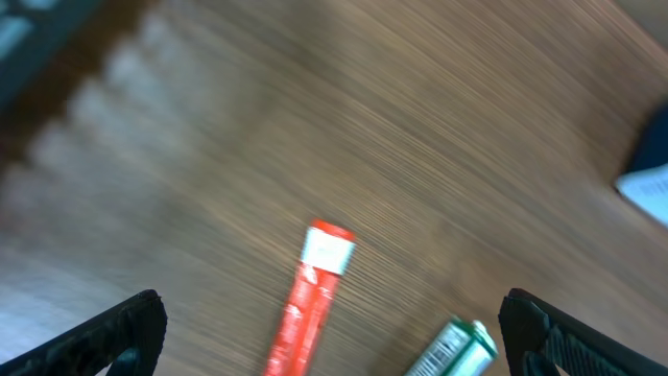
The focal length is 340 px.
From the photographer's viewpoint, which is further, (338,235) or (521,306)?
(338,235)

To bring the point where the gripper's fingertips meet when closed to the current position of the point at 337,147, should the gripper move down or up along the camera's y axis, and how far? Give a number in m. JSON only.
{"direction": "up", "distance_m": 0.065}

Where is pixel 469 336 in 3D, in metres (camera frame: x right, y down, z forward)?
(0.104, 0.114, 0.261)

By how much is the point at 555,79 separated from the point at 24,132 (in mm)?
420

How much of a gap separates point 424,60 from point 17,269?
325 millimetres

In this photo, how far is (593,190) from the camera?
31.3 cm

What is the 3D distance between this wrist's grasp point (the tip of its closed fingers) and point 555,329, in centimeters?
5.4

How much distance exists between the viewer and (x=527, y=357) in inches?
3.29

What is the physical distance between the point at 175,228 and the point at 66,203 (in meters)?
0.070

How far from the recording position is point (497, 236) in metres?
0.288

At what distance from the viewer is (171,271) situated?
0.231 m

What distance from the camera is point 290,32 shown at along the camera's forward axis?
25.8 cm

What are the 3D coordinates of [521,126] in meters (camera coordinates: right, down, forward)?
(0.166, -0.055, 0.299)

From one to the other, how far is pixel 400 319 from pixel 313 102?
18.1 cm

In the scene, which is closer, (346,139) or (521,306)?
(521,306)

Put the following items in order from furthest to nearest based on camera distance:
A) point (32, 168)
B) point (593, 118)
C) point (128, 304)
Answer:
point (593, 118) → point (32, 168) → point (128, 304)

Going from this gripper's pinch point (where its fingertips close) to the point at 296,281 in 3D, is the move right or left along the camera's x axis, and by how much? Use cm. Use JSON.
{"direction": "left", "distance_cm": 2.7}

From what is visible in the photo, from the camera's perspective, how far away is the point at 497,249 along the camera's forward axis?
0.943 feet

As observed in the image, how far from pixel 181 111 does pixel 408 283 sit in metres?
0.213

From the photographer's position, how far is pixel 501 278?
0.287 m

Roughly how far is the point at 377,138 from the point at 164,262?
0.588 ft

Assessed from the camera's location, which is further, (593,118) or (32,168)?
(593,118)

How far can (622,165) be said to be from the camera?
0.321 m

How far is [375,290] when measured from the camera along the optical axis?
262mm

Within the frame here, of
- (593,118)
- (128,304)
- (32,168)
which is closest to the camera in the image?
(128,304)

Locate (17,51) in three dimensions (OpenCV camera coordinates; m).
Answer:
(-0.174, -0.075, 0.184)

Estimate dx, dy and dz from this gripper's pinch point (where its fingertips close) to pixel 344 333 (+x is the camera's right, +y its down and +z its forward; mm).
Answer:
(9, 75, 159)
